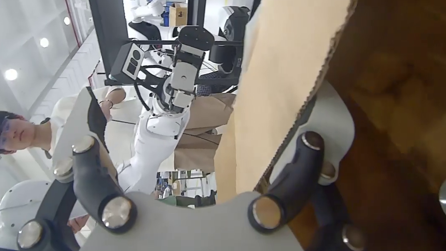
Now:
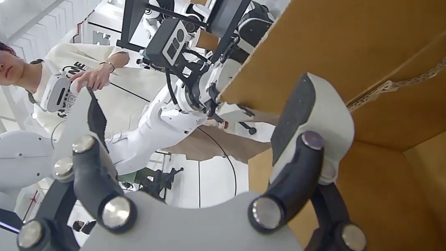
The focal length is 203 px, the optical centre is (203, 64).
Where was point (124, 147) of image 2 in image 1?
[129, 173]
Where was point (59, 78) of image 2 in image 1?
[66, 128]
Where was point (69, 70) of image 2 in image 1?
hidden
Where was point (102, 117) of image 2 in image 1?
on the gripper
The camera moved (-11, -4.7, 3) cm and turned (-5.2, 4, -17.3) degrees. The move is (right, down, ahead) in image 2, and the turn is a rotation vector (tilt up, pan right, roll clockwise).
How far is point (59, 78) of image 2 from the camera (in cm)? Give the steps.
Same point in image 1: (66, 128)
Lens distortion: small
With the camera's turn undone = (66, 128) rotated by (5.2, -4, 17.3) degrees = (36, 64)
Parallax in x = 36 - 59 = -23 px
Pixels from centre = 36 - 203 = -167 px
Depth = (focal length × move right - pixels from centre × move ahead) / parallax = (203 × (-11) - (-167) × 3) / (-23) = (-2233 - (-501)) / (-23) = -1732 / (-23) = 75.3 cm
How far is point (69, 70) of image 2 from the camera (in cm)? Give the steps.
Same point in image 1: hidden, so can't triangulate
Depth ≈ 79.5 cm
